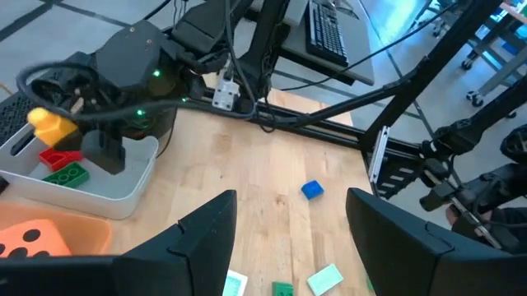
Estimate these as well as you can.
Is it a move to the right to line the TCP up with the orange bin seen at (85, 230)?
No
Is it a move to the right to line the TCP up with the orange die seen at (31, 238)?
No
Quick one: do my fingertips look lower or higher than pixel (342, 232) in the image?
In the image, the fingertips appear higher than pixel (342, 232).
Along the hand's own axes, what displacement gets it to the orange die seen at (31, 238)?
Shift 29.2 centimetres to the left, 15.2 centimetres down and 16.4 centimetres forward.
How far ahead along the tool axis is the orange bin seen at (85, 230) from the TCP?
It's 21.7 centimetres.
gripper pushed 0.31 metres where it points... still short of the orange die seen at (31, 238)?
No
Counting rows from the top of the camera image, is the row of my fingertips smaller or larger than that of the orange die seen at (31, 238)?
The row number is smaller for the fingertips.
